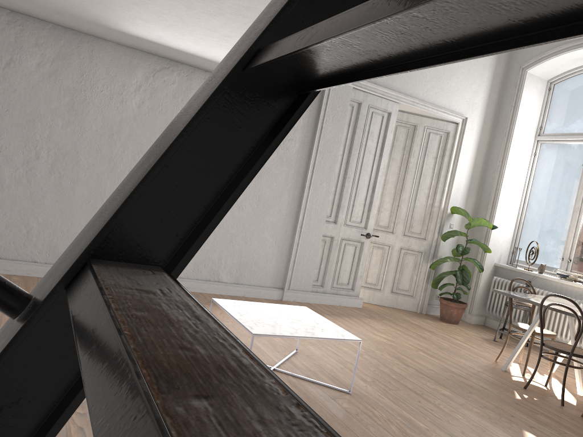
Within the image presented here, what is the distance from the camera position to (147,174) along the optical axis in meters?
0.43

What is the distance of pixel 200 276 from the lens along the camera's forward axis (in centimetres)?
584

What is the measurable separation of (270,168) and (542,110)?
432cm

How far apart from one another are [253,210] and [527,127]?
433cm

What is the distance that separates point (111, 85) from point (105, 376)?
5418 millimetres

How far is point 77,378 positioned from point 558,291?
7.20m

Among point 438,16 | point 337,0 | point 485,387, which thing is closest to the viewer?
point 438,16

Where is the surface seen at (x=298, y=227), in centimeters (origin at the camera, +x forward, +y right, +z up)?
(630, 9, -6)

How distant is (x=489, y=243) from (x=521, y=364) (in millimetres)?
2267

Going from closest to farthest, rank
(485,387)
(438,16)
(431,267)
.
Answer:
(438,16) < (485,387) < (431,267)

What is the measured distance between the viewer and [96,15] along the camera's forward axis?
167 inches

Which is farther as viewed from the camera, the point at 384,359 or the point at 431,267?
the point at 431,267

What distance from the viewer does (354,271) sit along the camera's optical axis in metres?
6.86

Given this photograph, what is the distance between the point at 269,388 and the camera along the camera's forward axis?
0.23 meters

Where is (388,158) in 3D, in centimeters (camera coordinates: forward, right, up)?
(683, 131, 87)

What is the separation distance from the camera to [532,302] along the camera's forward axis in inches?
187

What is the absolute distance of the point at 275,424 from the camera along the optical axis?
19cm

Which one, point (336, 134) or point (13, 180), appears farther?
point (336, 134)

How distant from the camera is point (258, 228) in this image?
20.0ft

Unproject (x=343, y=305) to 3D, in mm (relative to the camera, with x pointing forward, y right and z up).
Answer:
(6758, 690, -1111)

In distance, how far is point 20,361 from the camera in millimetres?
426

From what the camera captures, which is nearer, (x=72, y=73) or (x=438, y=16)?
(x=438, y=16)

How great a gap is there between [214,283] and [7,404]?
18.2 feet
